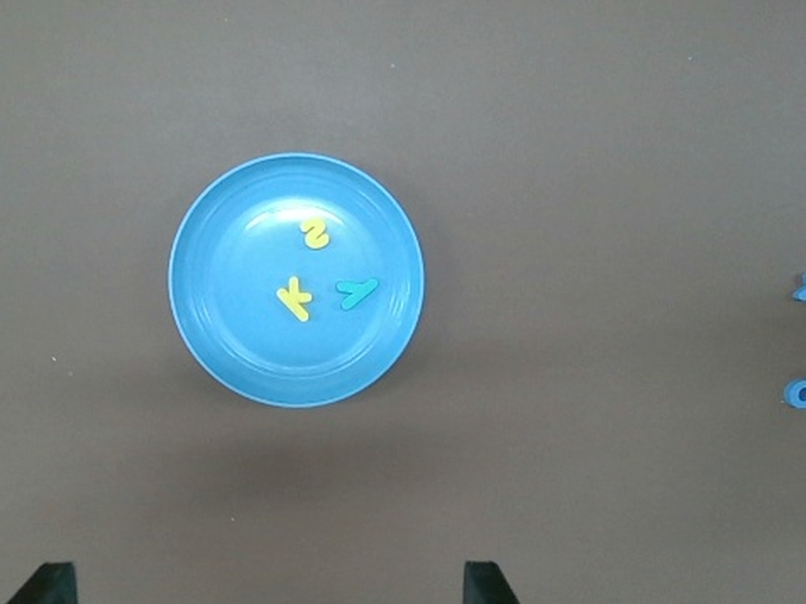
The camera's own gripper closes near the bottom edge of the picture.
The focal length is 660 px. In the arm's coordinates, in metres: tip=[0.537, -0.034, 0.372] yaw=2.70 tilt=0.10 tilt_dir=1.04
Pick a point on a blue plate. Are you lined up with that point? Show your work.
Blue plate: pixel (295, 263)
Spot straight below the gripper: (304, 319)
Error right in the image ≈ -0.006 m
Error up in the image ≈ 0.045 m
Image right, in the arm's axes = (cos(yaw), sin(yaw)) = (cos(2.70), sin(2.70)) = (-0.904, 0.427)
Image up, in the arm's axes = (-sin(yaw), cos(yaw)) = (-0.427, -0.904)
Move = error right * image right + error up * image up = -0.006 * (-0.904, 0.427) + 0.045 * (-0.427, -0.904) = (-0.014, -0.043) m
New position = tip + move = (0.537, -0.034) + (-0.014, -0.043) = (0.523, -0.077) m
Length of the move = sqrt((-0.014)^2 + (-0.043)^2) = 0.045 m
Lined up (within 0.02 m)? 0.045 >= 0.02, so no
